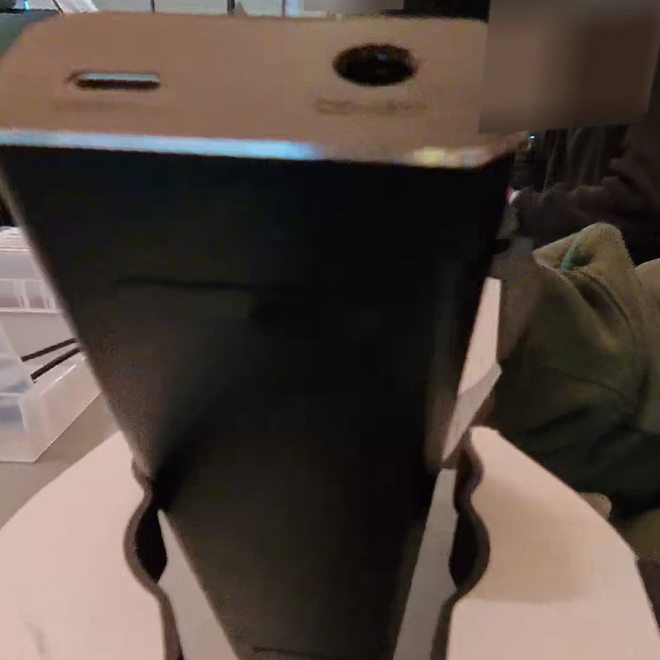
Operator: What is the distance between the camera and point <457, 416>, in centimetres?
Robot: 15.8 centimetres
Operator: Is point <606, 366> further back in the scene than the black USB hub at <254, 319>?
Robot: Yes
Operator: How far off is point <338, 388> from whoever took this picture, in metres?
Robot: 0.078 metres
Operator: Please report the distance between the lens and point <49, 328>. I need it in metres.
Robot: 0.572 metres
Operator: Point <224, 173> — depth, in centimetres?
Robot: 6.2 centimetres
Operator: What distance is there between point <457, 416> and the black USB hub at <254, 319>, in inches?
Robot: 3.9 inches
